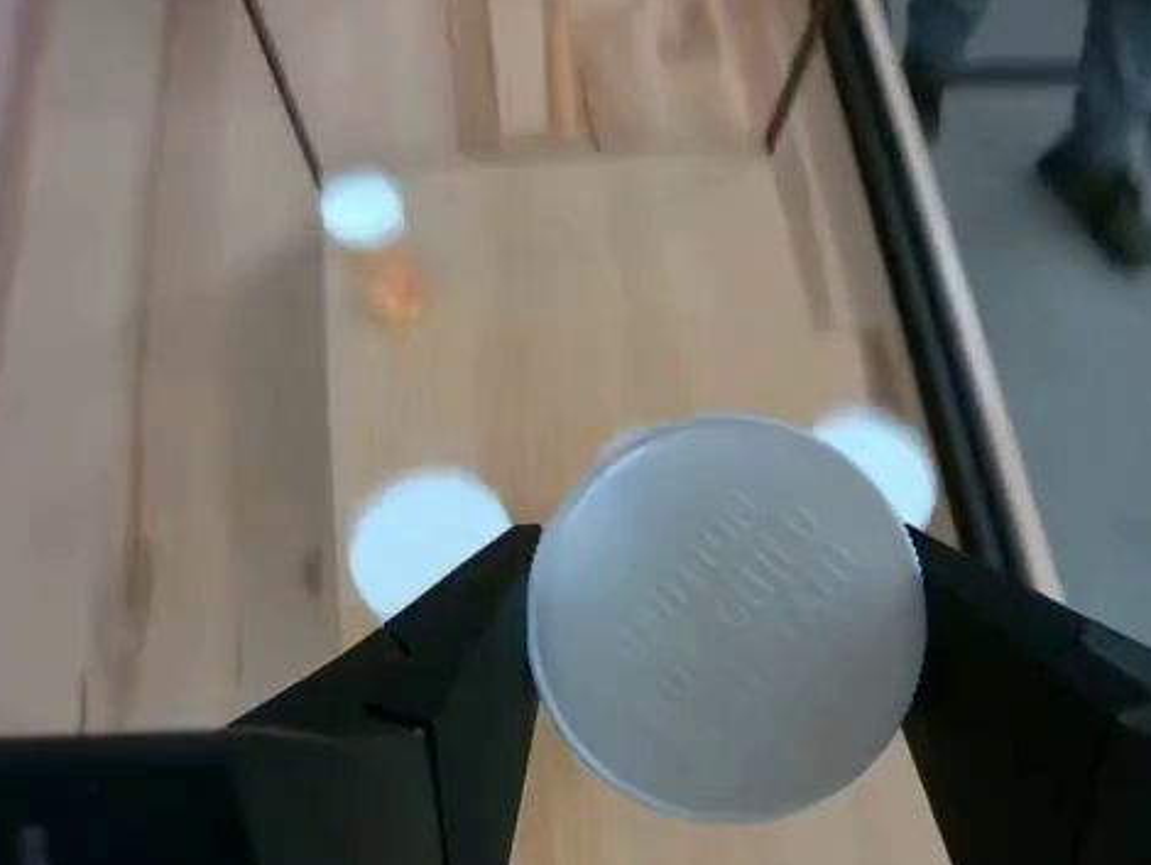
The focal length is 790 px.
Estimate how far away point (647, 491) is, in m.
0.090
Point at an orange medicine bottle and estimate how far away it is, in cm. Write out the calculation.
Pixel: (358, 202)
Edges: (339, 254), (404, 239)
Size in pixels = √((404 - 339)² + (254 - 239)²) = 67 px
Real size ≈ 2.4 cm
Distance = focal length × real size / size in pixels = 790 × 2.4 / 67 = 28.3 cm
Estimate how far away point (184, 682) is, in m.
0.302
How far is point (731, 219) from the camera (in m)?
0.352
